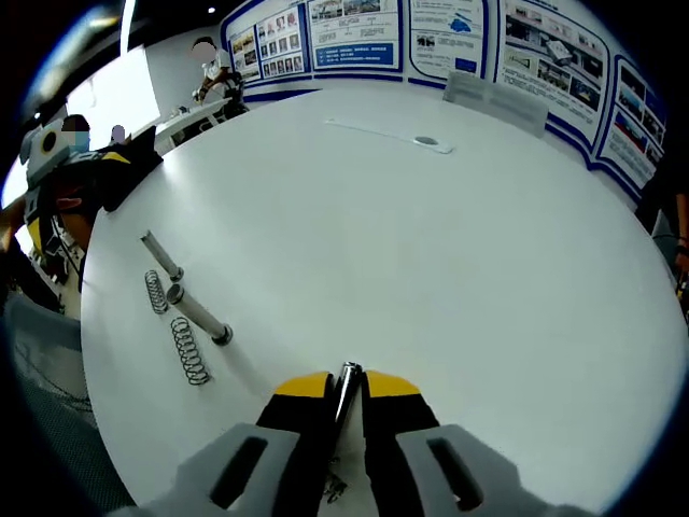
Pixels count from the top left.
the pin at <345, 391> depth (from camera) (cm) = 10.8
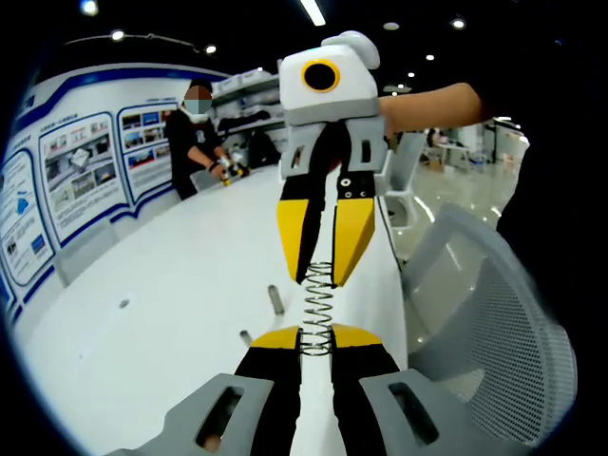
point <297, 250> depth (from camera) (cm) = 10.9
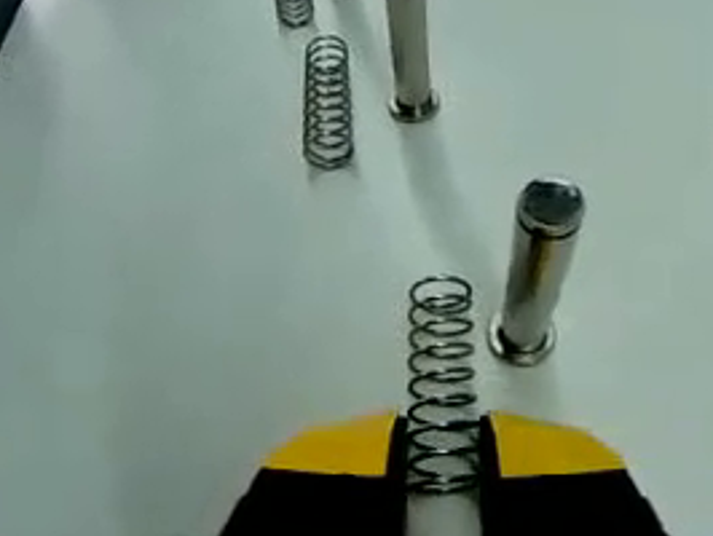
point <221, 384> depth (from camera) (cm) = 14.3
